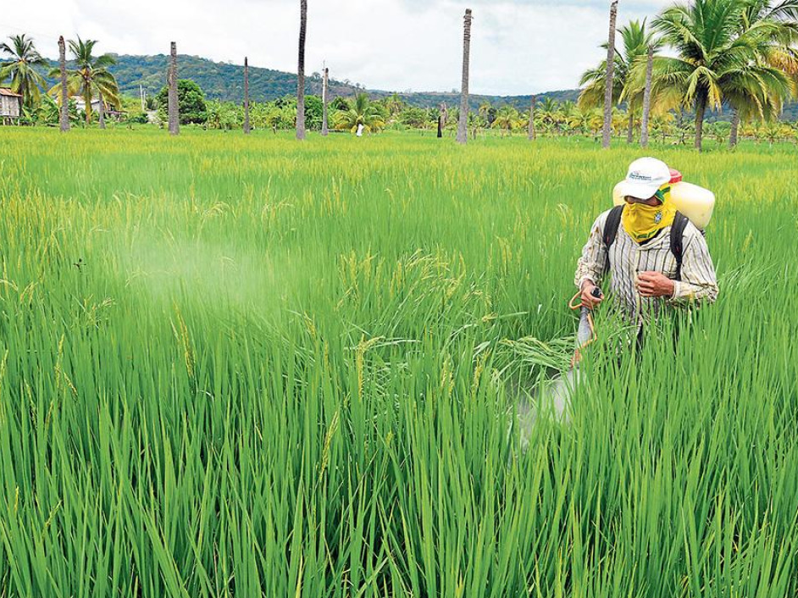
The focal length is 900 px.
Query: Please report the distance between the lens and the point at (640, 224). No need to be exact.
Result: 3.3 metres
Query: What distance separates the backpack sprayer @ (688, 207) from the striped long-sleeve shirt @ (647, 262)? No need to be exact.
Result: 0.3 metres
Query: Distance of the yellow sprayer tank from the lens? No need to be exact.
Result: 3.5 metres
Query: depth from camera for the striped long-sleeve shirt
No need to be exact.
Result: 3.4 metres
Query: Tell me which of the point at (654, 558) and the point at (673, 240) sits nearer to the lens.
Result: The point at (654, 558)
Query: Let me know the depth of the backpack sprayer. No need to be exact.
Result: 3.5 metres
Query: I'd like the distance from the camera to the point at (649, 234). No need to be exact.
Result: 3.3 metres
